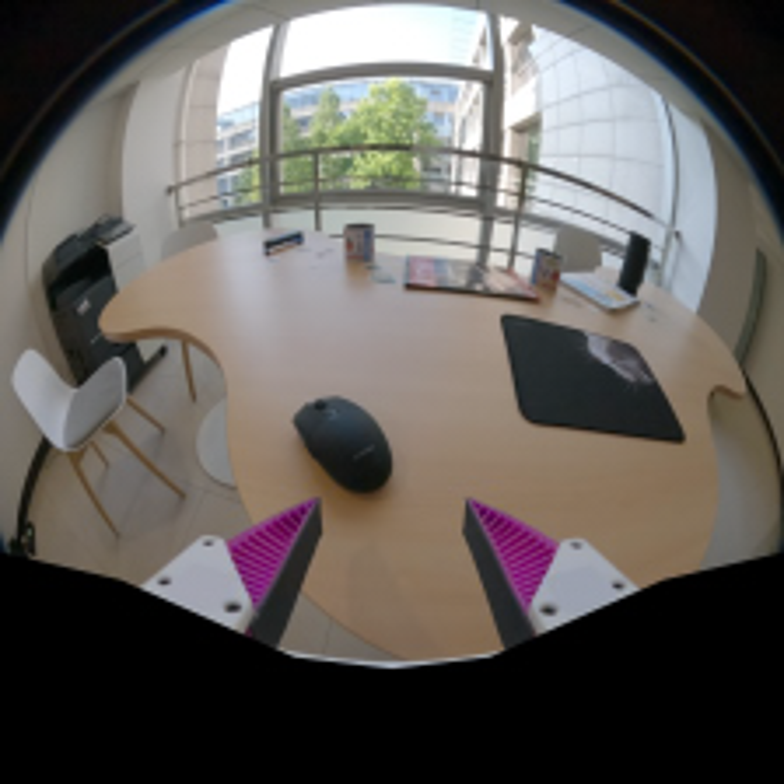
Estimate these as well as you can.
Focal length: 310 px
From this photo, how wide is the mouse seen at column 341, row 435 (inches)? 2.3 inches.
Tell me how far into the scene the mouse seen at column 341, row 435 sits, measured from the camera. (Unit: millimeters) 242 millimeters.
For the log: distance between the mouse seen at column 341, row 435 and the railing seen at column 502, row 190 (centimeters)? 196.3 centimeters.
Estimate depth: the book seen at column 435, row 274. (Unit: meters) 0.599 meters.
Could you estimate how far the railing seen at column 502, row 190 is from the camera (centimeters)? 152.7 centimeters.
